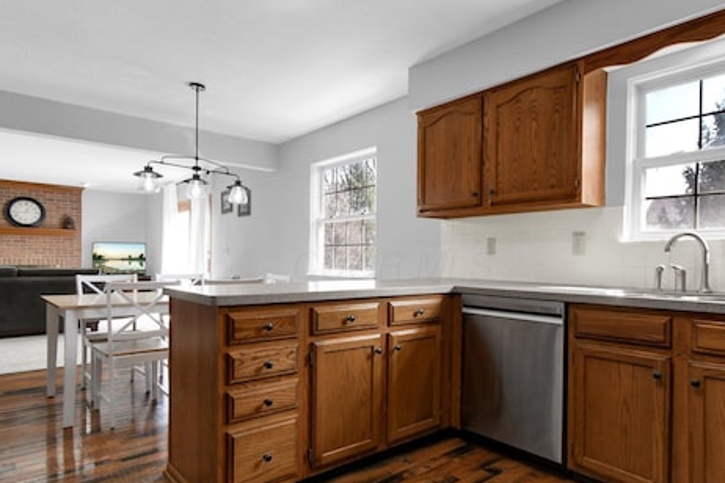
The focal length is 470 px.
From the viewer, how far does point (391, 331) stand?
2.35 m

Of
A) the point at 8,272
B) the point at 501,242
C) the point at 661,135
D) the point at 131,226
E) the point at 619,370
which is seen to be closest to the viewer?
the point at 619,370

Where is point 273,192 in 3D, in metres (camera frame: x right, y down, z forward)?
(-1.11, -0.62, 6.19)

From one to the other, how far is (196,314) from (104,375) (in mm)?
2917

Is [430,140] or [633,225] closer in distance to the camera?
[633,225]

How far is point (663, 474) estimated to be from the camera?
5.75 ft

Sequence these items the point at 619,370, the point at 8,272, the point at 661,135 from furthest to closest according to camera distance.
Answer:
the point at 8,272
the point at 661,135
the point at 619,370

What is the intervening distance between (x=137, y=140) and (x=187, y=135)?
0.54 m

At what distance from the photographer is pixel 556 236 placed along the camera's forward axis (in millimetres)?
2872

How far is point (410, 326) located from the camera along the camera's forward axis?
242cm

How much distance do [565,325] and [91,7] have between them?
314 centimetres

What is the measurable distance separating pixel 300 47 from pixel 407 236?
1.69m

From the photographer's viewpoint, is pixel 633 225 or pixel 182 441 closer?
pixel 182 441

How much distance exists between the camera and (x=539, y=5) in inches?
104

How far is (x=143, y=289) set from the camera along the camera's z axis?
9.64 ft

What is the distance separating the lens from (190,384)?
2010 millimetres

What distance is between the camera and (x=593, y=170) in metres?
2.56

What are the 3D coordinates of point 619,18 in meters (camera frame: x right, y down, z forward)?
(1.27, -1.10, 2.32)

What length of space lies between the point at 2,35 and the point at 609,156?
3.90 meters

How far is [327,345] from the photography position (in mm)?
2093

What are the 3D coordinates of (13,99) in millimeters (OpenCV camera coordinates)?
(-3055, -1236, 4455)

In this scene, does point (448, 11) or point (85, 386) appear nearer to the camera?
point (448, 11)

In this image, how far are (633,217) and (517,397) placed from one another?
1.21 metres
